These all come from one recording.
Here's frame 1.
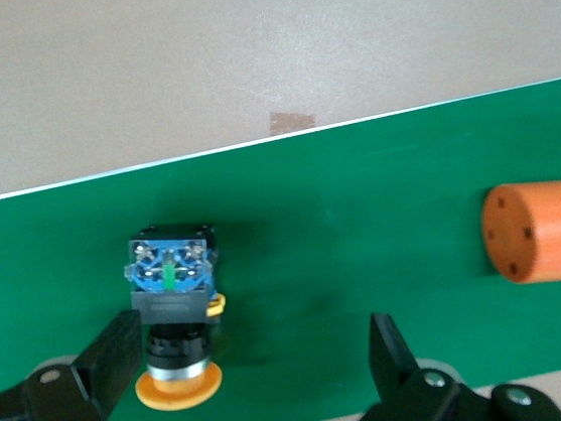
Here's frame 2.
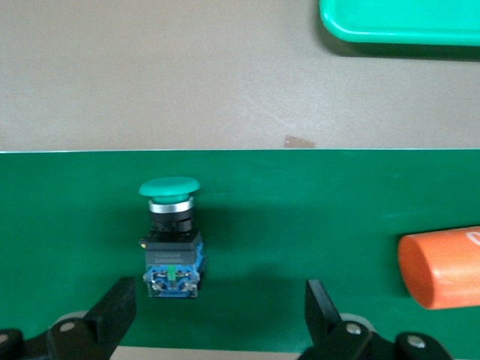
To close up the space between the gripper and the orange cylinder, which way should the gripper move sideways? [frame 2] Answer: Right
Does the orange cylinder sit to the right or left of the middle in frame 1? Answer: Right
